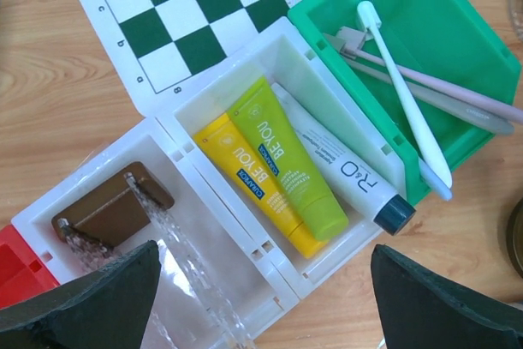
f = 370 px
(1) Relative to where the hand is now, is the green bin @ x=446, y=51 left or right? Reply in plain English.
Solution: The green bin @ x=446, y=51 lies to the gripper's right.
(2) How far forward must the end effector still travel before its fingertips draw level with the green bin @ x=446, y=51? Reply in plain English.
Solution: The approach depth from the fingertips to the green bin @ x=446, y=51 is about 8.8 in.
